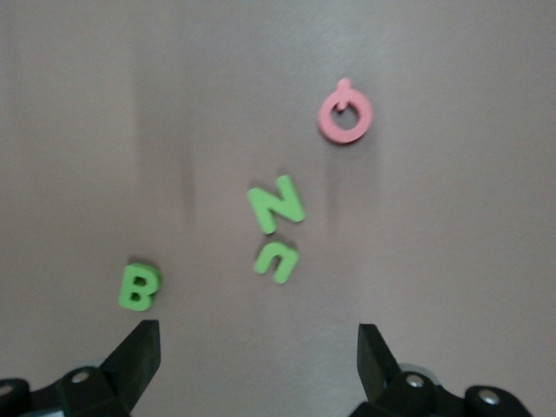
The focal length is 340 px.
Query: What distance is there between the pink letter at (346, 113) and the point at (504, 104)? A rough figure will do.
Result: 100mm
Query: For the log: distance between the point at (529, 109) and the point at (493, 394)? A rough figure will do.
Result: 192mm
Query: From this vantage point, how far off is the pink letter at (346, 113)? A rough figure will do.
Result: 220mm
